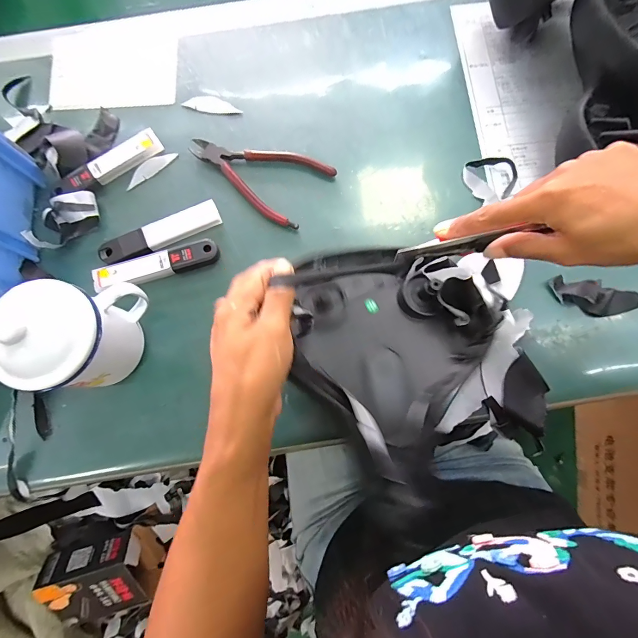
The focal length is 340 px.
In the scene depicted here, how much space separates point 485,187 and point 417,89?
143mm

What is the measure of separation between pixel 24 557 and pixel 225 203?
720 millimetres

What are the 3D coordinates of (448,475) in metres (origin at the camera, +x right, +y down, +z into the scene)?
(0.160, 0.193, 0.418)

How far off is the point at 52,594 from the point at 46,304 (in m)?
0.562

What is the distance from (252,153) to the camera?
376 millimetres

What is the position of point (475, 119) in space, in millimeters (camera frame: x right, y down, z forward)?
(180, -231, 392)

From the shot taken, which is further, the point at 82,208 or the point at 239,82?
the point at 239,82

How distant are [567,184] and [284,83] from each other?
1.120ft

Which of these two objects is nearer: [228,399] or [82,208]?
[228,399]

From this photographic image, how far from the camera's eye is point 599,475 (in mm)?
889

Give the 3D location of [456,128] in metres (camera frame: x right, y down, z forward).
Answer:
(0.157, -0.217, 0.387)

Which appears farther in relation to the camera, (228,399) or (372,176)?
(372,176)

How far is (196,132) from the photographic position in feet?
1.273

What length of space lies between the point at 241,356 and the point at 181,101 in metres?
0.364

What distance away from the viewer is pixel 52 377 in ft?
0.852

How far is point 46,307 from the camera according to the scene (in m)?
0.254

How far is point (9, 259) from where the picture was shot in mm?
336

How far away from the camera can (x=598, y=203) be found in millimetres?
195

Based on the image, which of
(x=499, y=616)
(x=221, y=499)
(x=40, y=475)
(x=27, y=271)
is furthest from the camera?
(x=27, y=271)

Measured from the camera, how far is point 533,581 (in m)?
0.157

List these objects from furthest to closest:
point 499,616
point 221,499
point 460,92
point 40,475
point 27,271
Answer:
point 460,92
point 27,271
point 40,475
point 221,499
point 499,616

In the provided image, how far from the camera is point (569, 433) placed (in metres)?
1.009

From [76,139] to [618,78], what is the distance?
0.556m
